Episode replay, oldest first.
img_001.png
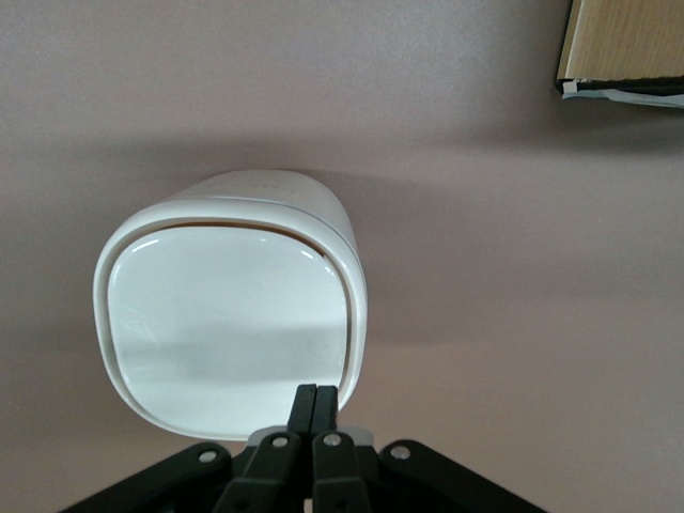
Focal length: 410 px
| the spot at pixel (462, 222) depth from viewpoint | 32.2 centimetres |
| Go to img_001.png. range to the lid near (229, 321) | 19.6 centimetres |
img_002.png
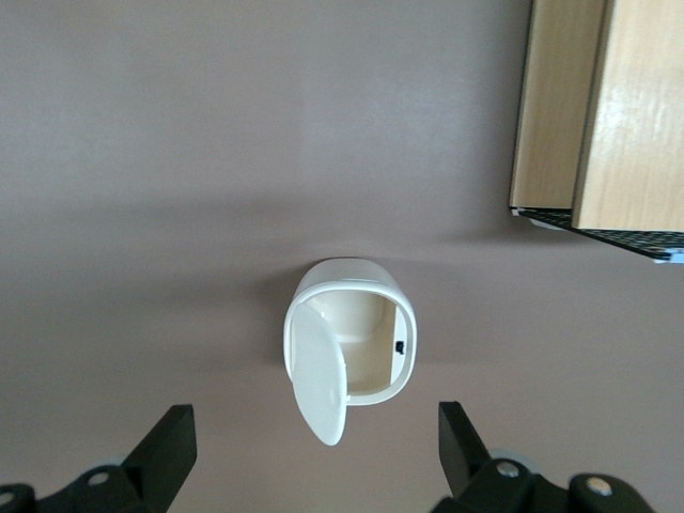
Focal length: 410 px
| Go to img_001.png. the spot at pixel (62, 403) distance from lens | 38.2 centimetres |
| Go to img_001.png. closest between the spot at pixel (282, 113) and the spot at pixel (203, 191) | The spot at pixel (203, 191) |
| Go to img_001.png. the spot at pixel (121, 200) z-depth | 31.3 centimetres |
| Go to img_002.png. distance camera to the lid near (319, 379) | 38.8 centimetres |
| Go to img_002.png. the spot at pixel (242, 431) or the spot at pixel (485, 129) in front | The spot at pixel (485, 129) |
